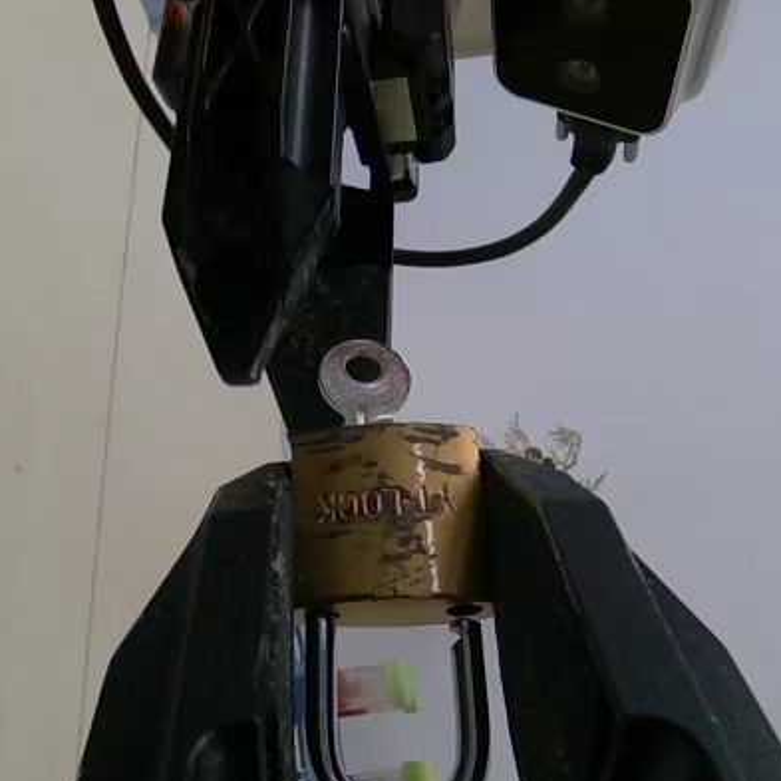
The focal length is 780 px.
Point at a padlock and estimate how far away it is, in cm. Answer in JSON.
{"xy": [386, 491], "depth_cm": 9.2}
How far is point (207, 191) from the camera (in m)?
0.110
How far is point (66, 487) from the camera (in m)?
0.359
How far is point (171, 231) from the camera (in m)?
0.111
